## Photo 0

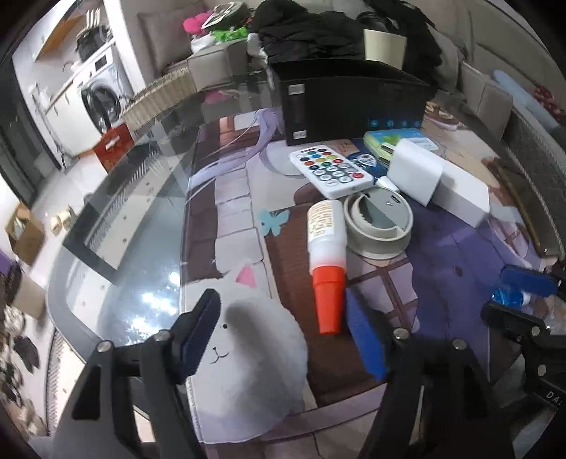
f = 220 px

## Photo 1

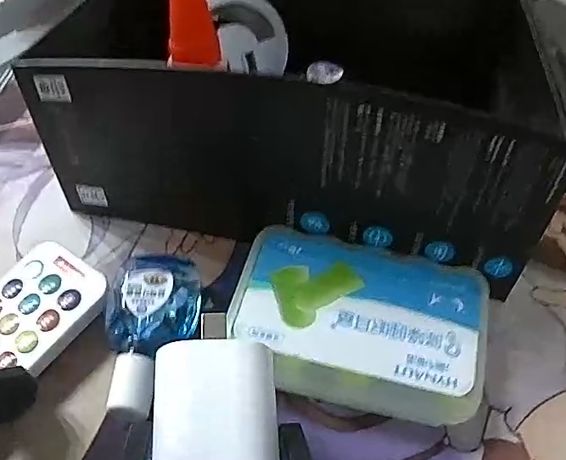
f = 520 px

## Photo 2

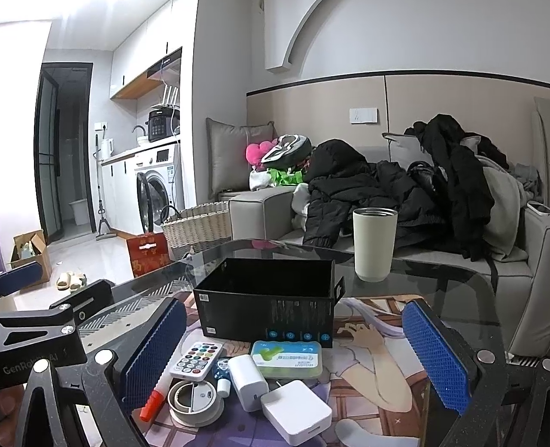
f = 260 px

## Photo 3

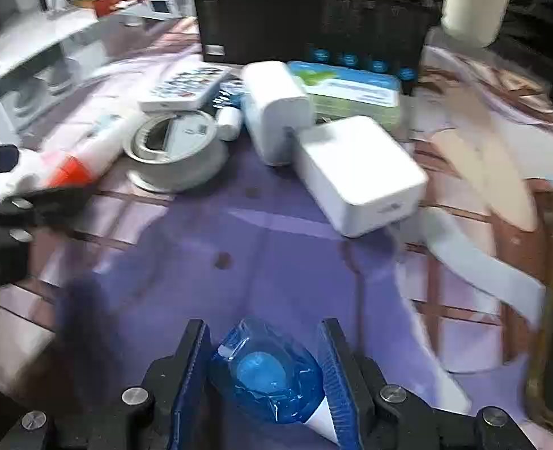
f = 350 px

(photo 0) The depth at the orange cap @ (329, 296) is 0.100 m.
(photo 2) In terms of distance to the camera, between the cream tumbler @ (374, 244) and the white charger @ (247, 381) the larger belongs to the cream tumbler.
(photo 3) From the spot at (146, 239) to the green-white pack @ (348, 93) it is 0.149 m.
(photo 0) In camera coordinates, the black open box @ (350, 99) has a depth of 0.163 m.
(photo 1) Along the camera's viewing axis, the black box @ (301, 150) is 0.148 m out.
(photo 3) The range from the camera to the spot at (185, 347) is 0.095 m.
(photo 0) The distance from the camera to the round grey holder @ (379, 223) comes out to 0.126 m.
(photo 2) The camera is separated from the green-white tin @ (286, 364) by 0.248 m.
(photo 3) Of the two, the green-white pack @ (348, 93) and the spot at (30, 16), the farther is the spot at (30, 16).
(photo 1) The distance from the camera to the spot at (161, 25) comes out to 0.228 m.
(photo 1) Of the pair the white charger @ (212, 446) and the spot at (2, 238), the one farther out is the spot at (2, 238).
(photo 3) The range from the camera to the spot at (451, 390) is 0.123 m.
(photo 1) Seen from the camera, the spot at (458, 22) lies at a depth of 0.209 m.
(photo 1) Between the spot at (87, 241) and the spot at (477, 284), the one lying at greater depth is the spot at (87, 241).
